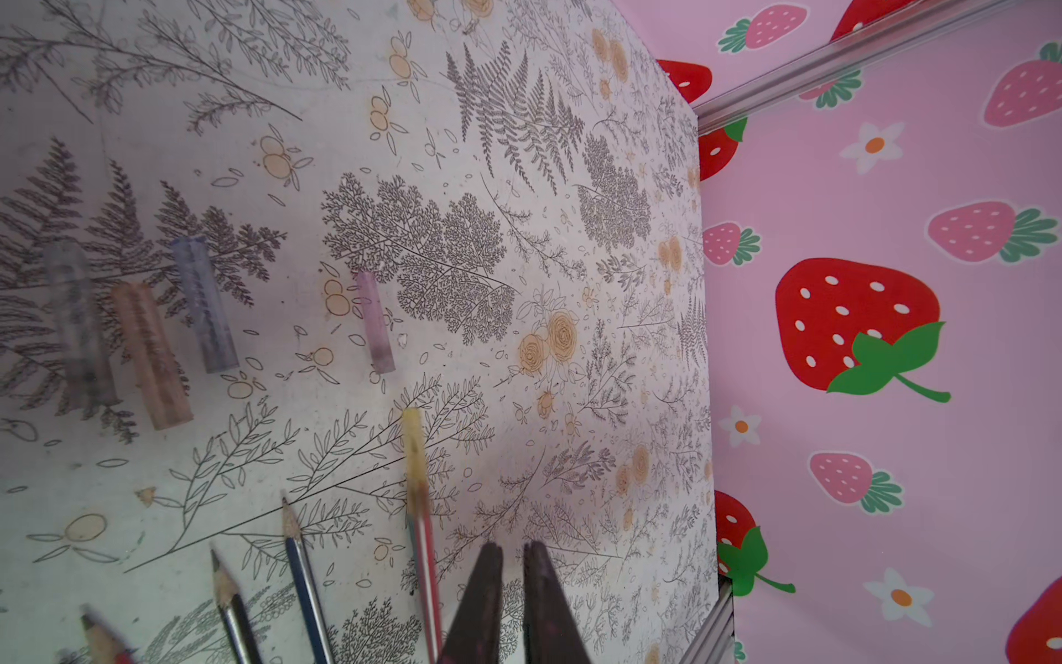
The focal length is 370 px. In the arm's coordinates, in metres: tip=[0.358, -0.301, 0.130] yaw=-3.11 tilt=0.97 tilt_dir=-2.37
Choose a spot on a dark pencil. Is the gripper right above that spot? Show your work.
Dark pencil: pixel (227, 593)
Spot straight below the gripper: (340, 484)
Gap right in the picture ≈ -0.040 m
Gap up in the picture ≈ -0.031 m
Picture right, in the arm's axes = (cos(yaw), sin(yaw)) = (cos(-3.11), sin(-3.11)) = (-1.000, -0.032)
Picture up, in the arm's axes = (-sin(yaw), cos(yaw)) = (0.032, -1.000)
Move = gap right · picture right + gap up · picture up = -0.040 · (-1.000, -0.032) + (-0.031) · (0.032, -1.000) = (0.039, 0.032) m
Goal = tip + move = (0.358, -0.301) + (0.039, 0.032) = (0.397, -0.269) m
Distance to move = √(0.039² + 0.032²) = 0.050 m
Lined up (within 0.02 m)? 0.050 ≥ 0.02, so no
